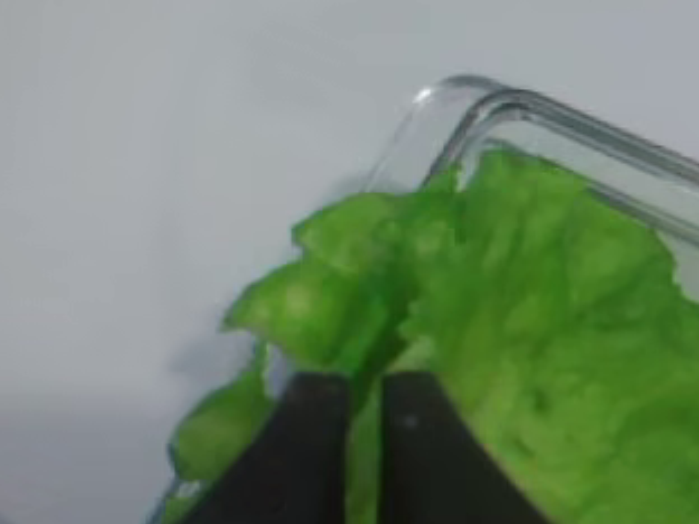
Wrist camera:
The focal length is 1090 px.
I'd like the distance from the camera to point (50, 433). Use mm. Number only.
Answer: 251
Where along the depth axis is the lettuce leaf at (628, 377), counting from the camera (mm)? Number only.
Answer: 181
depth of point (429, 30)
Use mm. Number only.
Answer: 260
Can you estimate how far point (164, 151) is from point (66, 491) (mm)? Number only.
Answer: 83
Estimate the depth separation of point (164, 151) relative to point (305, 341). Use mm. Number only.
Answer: 123
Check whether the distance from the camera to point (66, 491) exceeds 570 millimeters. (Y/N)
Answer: N
